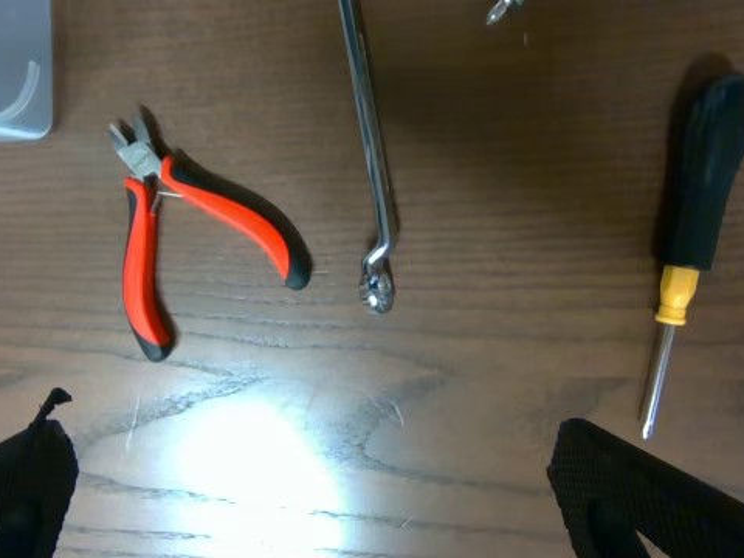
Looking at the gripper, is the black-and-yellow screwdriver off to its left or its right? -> right
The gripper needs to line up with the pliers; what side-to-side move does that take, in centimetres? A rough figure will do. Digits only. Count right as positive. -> -4
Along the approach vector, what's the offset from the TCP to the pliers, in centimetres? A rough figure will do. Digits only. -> 14
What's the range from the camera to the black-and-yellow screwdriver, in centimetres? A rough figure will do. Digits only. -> 19
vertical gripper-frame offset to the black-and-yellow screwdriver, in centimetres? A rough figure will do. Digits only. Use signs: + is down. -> -4
